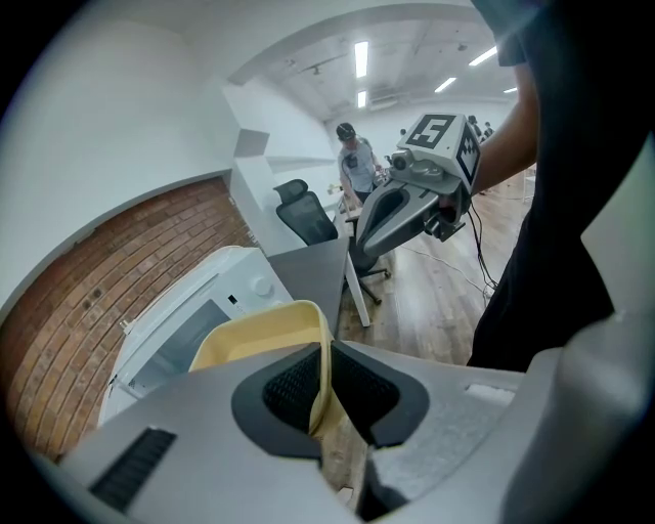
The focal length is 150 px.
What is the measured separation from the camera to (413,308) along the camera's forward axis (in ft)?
3.633

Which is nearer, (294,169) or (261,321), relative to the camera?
(261,321)

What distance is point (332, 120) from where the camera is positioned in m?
3.680

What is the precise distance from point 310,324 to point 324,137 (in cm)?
505.0

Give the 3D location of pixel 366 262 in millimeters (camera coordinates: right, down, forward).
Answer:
(290, -7, 1124)

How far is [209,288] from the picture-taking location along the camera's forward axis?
0.266 m

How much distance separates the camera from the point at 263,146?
42.27 inches

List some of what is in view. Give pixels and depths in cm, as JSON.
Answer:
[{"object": "container", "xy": [255, 333], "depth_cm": 16.3}]

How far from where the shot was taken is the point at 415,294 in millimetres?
1205

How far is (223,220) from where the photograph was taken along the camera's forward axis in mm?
951

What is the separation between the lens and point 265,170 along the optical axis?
1.154 m

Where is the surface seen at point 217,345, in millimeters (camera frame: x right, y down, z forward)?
(-136, 101, 154)

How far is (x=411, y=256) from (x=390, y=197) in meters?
1.654

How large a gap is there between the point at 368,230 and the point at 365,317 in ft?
3.432

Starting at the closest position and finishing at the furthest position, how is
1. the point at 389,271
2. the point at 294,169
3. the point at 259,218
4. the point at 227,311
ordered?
the point at 227,311 < the point at 259,218 < the point at 389,271 < the point at 294,169

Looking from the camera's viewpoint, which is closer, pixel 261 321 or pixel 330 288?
pixel 261 321

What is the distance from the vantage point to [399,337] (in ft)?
3.189

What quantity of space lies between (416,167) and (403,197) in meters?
0.041
